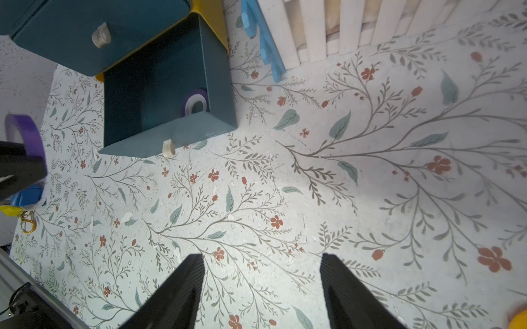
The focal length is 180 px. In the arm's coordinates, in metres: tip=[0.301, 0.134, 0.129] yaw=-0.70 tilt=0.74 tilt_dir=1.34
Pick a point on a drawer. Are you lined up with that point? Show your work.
Drawer: at (53, 34)
Where the gripper would land if it went straight down: (303, 229)
Offset right in the image ≈ -0.236 m
Offset up in the image ≈ 0.190 m
Image right, in the arm's axes = (cos(yaw), sin(yaw)) = (cos(-0.70), sin(-0.70)) = (0.765, -0.644)
Image up, in the arm's axes = (-sin(yaw), cos(yaw)) = (0.644, 0.765)
Move = offset right × image right + offset up × image up = -0.236 × (0.765, -0.644) + 0.190 × (0.644, 0.765) = (-0.058, 0.297) m
Target = tip + move = (0.301, 0.134) + (-0.058, 0.297) = (0.243, 0.431) m
Distance to move = √((-0.058)² + 0.297²) = 0.303 m
Lined up (within 0.02 m)? 0.303 ≥ 0.02, so no
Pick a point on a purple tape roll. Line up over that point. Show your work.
Purple tape roll: at (198, 95)
Where the gripper would land if it went straight down: (303, 229)
Offset right in the image ≈ -0.146 m
Offset up in the image ≈ 0.170 m
Image right, in the arm's axes = (cos(yaw), sin(yaw)) = (cos(-0.70), sin(-0.70)) = (0.765, -0.644)
Image up, in the arm's axes = (-sin(yaw), cos(yaw)) = (0.644, 0.765)
Move = offset right × image right + offset up × image up = -0.146 × (0.765, -0.644) + 0.170 × (0.644, 0.765) = (-0.002, 0.224) m
Target = tip + move = (0.301, 0.134) + (-0.002, 0.224) = (0.299, 0.358) m
Distance to move = √((-0.002)² + 0.224²) = 0.224 m
Lined up before moving (within 0.02 m)? 0.224 ≥ 0.02, so no
